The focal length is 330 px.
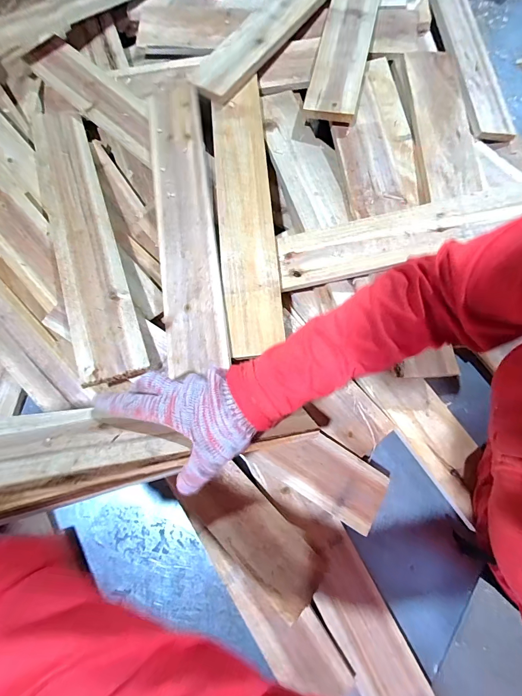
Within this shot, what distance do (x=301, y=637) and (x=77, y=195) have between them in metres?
0.676

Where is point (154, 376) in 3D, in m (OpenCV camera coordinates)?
(-0.104, 0.028, 0.323)

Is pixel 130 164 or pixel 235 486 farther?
pixel 130 164

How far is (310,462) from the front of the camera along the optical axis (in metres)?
0.427

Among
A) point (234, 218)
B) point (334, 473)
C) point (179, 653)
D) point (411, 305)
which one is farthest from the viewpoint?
point (234, 218)

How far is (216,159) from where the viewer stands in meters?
0.511

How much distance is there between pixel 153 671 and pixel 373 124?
0.666 meters

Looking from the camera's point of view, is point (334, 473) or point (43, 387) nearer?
point (334, 473)

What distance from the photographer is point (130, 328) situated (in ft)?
1.378

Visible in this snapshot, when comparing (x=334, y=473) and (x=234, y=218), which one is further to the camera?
(x=234, y=218)

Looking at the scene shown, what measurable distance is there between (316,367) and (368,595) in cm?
34.3

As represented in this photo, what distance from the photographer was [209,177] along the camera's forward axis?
19.79 inches

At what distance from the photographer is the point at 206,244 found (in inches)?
17.88

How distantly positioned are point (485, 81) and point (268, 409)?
0.701 metres

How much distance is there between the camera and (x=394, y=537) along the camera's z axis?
464 mm

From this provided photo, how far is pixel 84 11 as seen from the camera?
58.4 centimetres

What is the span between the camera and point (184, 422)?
0.975 ft

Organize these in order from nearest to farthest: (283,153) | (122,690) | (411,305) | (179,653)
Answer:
1. (122,690)
2. (179,653)
3. (411,305)
4. (283,153)

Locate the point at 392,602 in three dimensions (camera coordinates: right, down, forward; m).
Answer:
(0.173, 0.333, 0.433)

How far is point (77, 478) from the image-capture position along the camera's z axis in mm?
262

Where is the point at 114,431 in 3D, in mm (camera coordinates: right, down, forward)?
(-135, 77, 304)

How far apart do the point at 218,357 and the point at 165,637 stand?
26.8 cm

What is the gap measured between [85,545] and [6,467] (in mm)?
296
